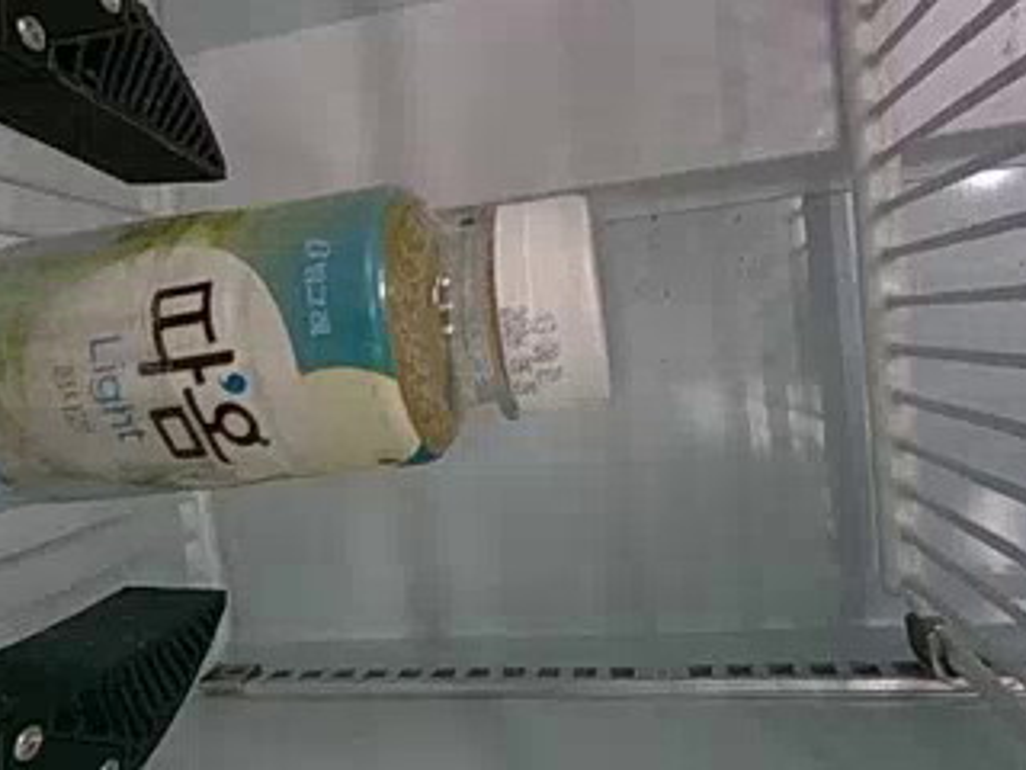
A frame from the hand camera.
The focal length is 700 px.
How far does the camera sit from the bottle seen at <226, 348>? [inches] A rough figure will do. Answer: 5
